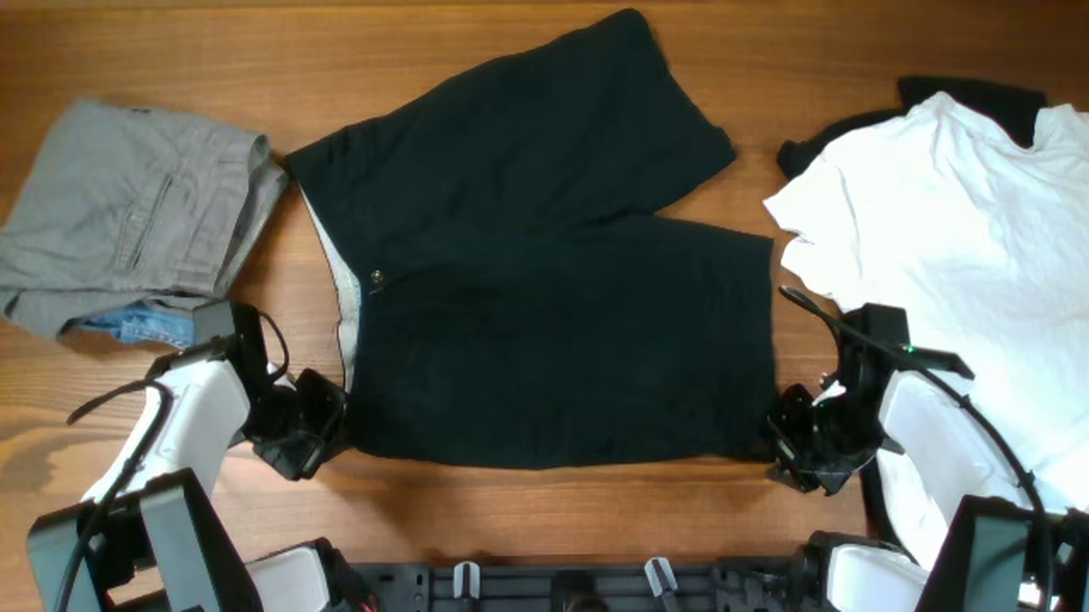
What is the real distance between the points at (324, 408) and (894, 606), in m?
0.540
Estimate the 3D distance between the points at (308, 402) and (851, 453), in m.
0.531
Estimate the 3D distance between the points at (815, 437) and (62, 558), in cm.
62.1
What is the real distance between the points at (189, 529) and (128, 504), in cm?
5.1
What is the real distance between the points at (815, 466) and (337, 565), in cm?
47.1
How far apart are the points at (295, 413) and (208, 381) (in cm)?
17.1
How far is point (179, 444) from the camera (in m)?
0.498
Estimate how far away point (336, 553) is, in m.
0.718
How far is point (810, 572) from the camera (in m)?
0.704
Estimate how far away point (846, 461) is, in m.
0.793
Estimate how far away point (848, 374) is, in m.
0.671
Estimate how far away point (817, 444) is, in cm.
75.3
